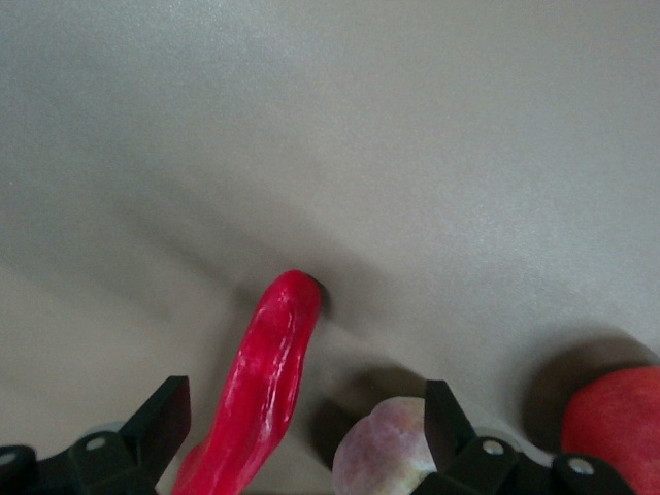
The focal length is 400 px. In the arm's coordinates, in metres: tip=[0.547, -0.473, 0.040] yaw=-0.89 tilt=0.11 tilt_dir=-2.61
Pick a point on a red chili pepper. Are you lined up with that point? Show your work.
Red chili pepper: at (263, 388)
Going straight down, the gripper lands at: (314, 353)
Offset right in the picture ≈ -0.020 m
Offset up in the picture ≈ 0.001 m
Picture right, in the arm's axes = (cos(yaw), sin(yaw)) = (cos(-0.89), sin(-0.89)) = (0.629, -0.777)
Picture up, in the arm's axes = (-sin(yaw), cos(yaw)) = (0.777, 0.629)
Move = offset right * picture right + offset up * picture up = -0.020 * (0.629, -0.777) + 0.001 * (0.777, 0.629) = (-0.012, 0.016) m
Goal = tip + move = (0.547, -0.473) + (-0.012, 0.016) = (0.535, -0.457) m
Length of the move = sqrt((-0.012)^2 + 0.016^2) = 0.02000 m
Lined up (within 0.02 m)? 0.02000 >= 0.02, so no
